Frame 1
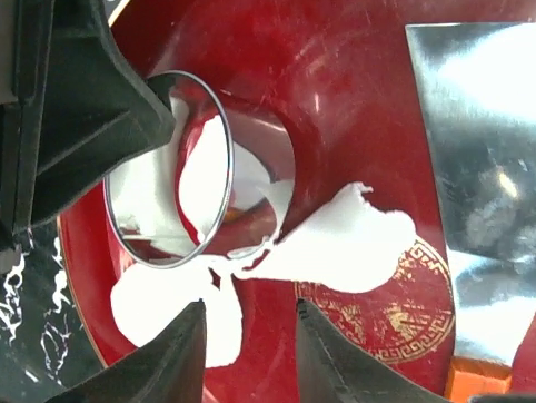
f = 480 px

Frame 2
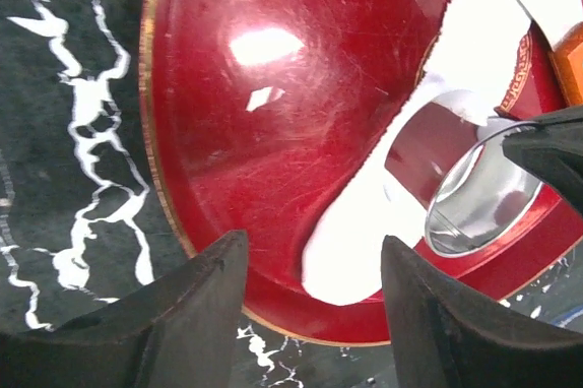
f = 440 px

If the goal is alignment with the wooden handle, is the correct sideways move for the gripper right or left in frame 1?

right

